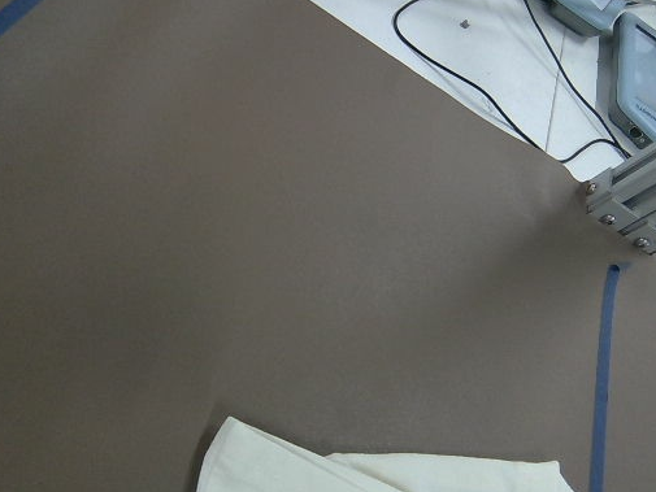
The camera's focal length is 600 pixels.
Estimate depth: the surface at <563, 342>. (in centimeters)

38.1 centimeters from the camera.

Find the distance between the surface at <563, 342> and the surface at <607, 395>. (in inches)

About 1.7 inches.

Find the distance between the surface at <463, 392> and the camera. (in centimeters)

32.9 centimeters.

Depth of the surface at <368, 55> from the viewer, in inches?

Maybe 16.4 inches.

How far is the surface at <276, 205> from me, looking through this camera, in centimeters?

The camera is 32.7 centimeters from the surface at <276, 205>.

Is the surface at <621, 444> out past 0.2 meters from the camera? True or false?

true

